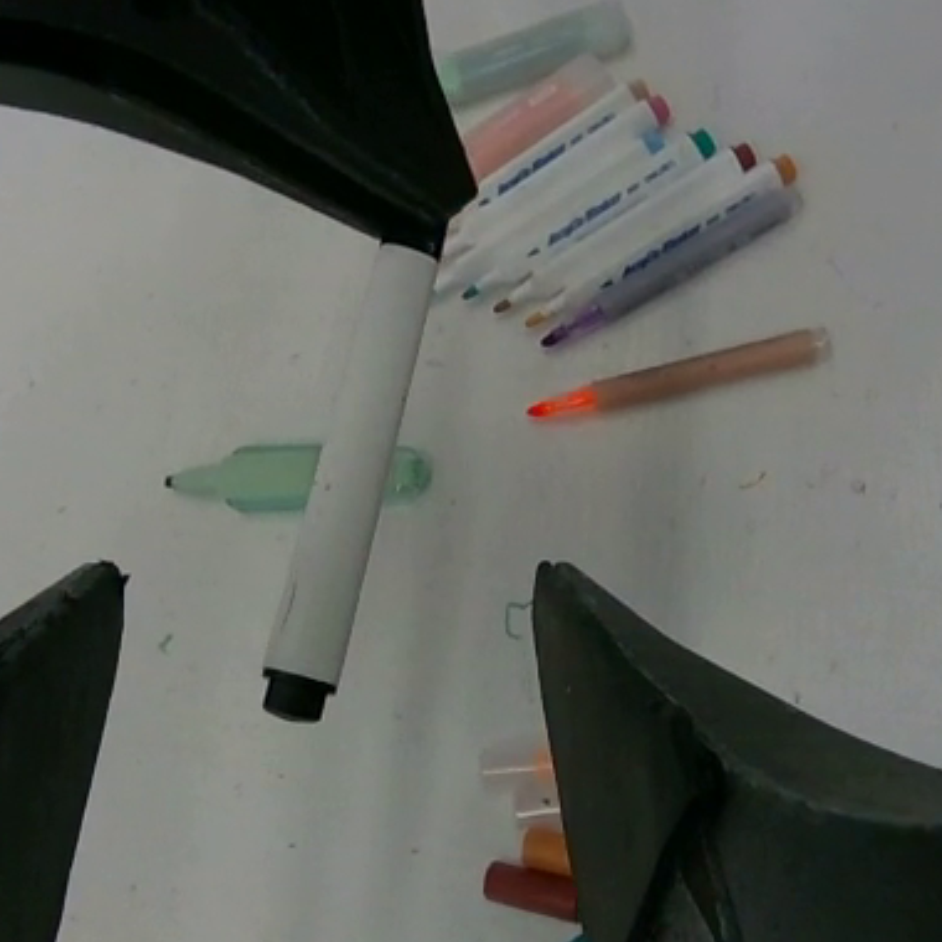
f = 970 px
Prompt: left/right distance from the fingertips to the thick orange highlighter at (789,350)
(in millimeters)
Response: It comes to 144 mm to the right.

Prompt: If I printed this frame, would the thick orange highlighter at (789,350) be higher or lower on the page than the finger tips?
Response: In the frame, the thick orange highlighter at (789,350) appears higher than the finger tips.

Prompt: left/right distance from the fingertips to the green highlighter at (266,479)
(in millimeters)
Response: It comes to 42 mm to the left.

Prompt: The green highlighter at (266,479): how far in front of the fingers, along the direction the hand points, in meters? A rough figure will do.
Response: Estimated 0.16 m.

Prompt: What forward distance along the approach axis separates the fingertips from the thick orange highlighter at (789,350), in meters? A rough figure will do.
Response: Something like 0.15 m.

